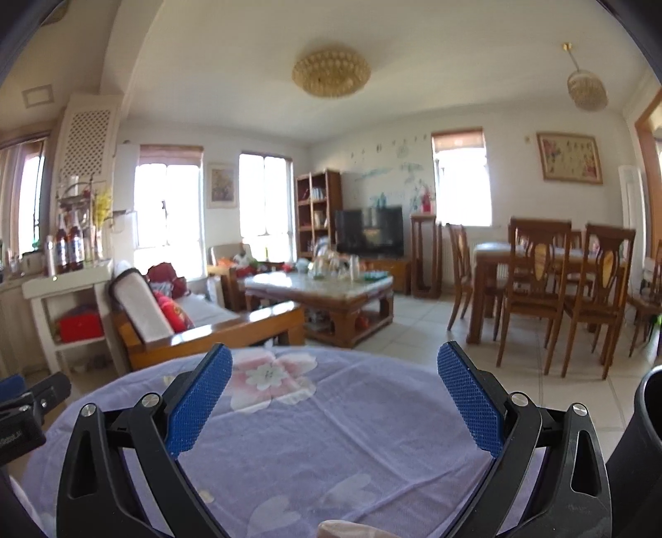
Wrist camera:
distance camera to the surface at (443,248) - 3.30 m
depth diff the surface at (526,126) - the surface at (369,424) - 2.02 m
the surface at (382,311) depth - 2.45 m
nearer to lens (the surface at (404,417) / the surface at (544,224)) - the surface at (404,417)
